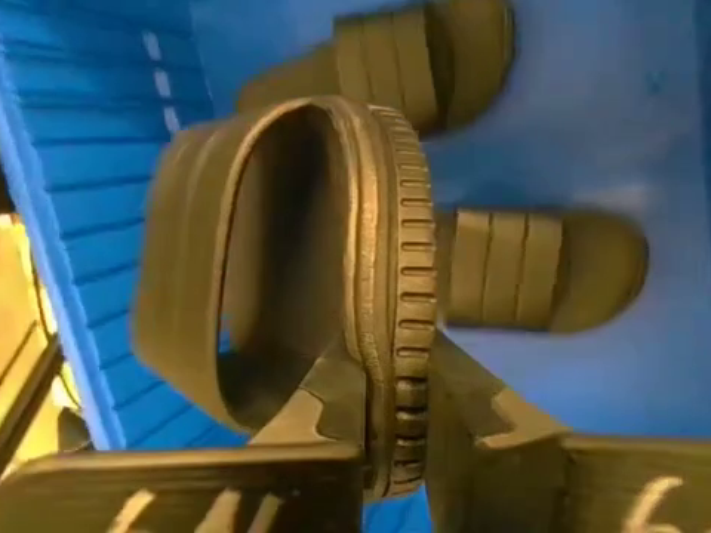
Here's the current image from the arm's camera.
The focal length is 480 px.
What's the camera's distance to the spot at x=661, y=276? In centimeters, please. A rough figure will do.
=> 35 centimeters
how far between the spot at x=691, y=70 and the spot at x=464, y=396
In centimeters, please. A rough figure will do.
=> 34 centimeters
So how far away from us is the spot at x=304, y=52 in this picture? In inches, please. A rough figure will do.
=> 16 inches
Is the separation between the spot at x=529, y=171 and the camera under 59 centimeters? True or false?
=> True
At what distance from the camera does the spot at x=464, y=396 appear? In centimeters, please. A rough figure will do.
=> 7 centimeters
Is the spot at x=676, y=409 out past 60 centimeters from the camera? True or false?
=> False
